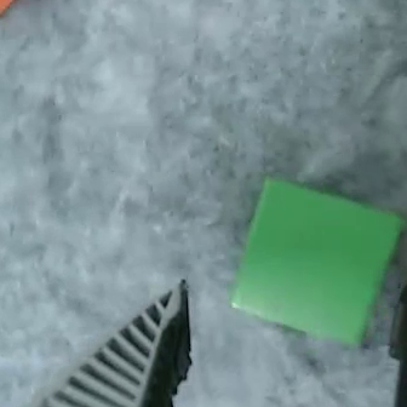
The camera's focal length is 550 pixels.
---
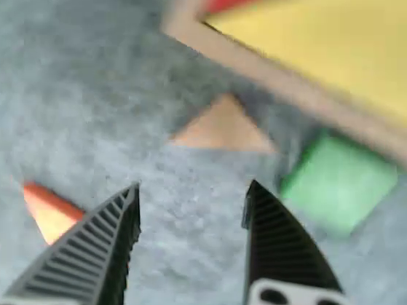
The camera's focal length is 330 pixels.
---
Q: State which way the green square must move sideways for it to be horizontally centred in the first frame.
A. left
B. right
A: A
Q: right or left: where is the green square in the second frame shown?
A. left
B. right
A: B
